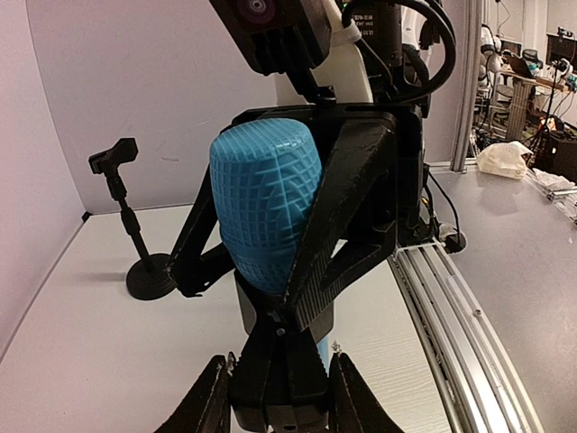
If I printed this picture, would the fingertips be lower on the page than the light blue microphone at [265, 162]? Yes.
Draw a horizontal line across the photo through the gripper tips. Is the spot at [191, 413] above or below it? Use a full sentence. In the photo, the spot at [191, 413] is below the gripper tips.
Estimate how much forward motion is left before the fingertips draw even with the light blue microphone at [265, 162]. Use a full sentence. Measured along the approach axis, the fingertips are short of the light blue microphone at [265, 162] by 2.8 cm.
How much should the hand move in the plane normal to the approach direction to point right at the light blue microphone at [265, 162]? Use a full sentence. The alignment correction needed for the light blue microphone at [265, 162] in gripper coordinates is 0.4 cm to the left and 6.1 cm up.
